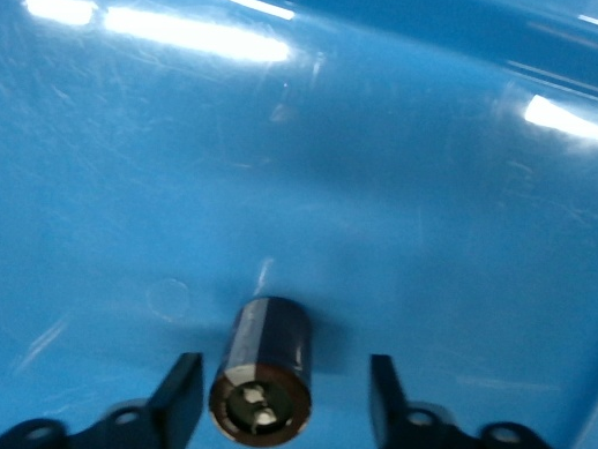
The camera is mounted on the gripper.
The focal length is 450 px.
Measure the spot at pixel (423,67) to the spot at pixel (52,182), straight line. (Unit: inches)
It comes to 5.1 inches.
nearer the camera? the spot at pixel (14,447) or the spot at pixel (50,365)
Looks like the spot at pixel (14,447).
Tell me how far it is between the spot at pixel (243,27) and the spot at pixel (50,365). (Unit: inches)
I get 5.7 inches.
